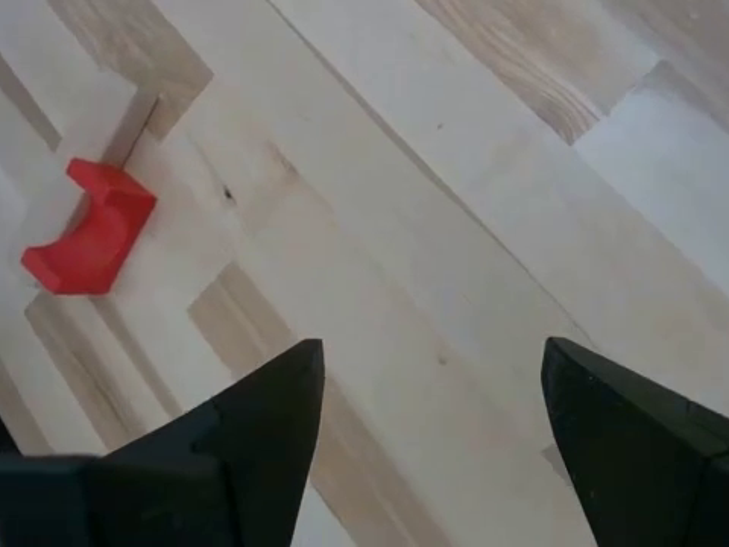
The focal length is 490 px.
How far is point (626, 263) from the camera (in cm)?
18.1
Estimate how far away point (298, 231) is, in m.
0.225
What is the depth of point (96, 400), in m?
0.262
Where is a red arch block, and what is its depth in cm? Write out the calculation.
Pixel: (73, 265)
Edges: (56, 294), (119, 169)
Size in the image = sqrt((119 - 56)^2 + (294 - 169)^2) = 140 px
True size: about 6.8 cm
Depth = focal length * true size / size in the image = 490 * 6.8 / 140 = 23.8 cm
